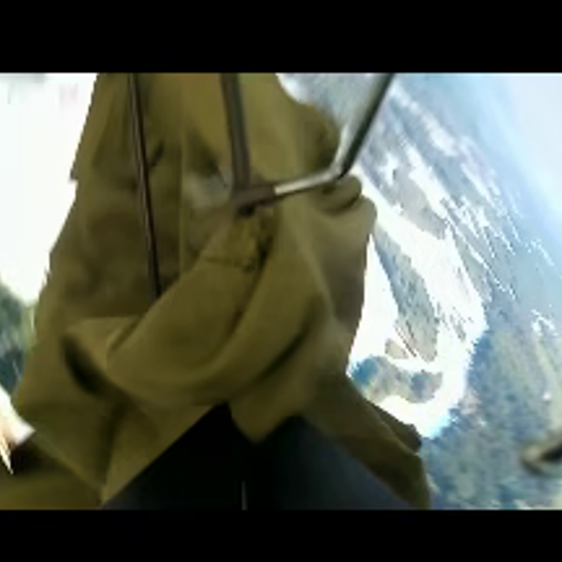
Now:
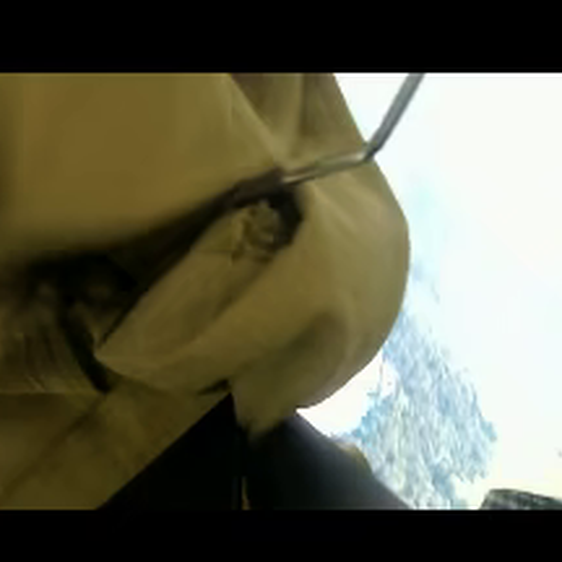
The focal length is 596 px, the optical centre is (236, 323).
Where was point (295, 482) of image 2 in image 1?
on the gripper
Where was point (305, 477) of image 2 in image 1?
on the gripper
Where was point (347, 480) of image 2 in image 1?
on the gripper
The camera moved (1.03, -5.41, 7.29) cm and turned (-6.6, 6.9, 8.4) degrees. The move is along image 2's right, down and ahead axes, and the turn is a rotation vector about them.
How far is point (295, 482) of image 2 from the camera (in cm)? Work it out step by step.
Match in image 1: it moves with the camera, so can't triangulate
Depth ≈ 11.6 cm
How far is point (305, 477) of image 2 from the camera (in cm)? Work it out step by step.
Match in image 1: it moves with the camera, so can't triangulate
Depth ≈ 11.3 cm
